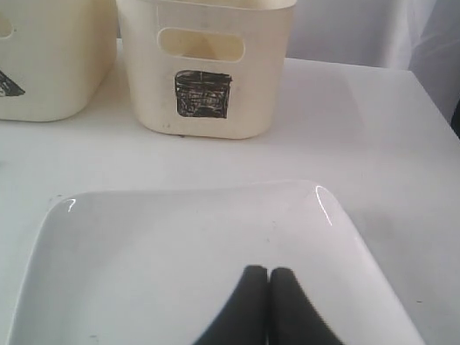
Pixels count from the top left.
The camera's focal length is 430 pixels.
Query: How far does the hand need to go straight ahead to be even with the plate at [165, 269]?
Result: 7.6 inches.
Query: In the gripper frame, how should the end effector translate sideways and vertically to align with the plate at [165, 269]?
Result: Left 3.1 inches, down 4.3 inches.
